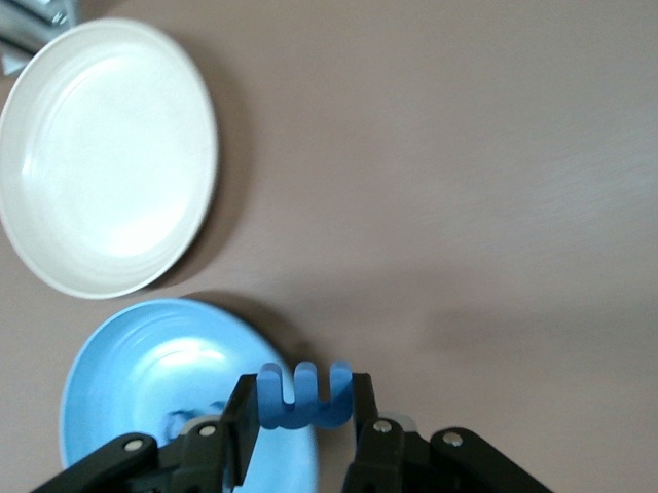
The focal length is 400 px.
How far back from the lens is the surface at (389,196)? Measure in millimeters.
251 mm.
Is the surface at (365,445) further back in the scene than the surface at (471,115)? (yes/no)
No.
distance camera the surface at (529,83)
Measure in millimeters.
228 mm.
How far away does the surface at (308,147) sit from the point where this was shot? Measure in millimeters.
266 mm.
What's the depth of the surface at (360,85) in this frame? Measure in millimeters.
257 mm.
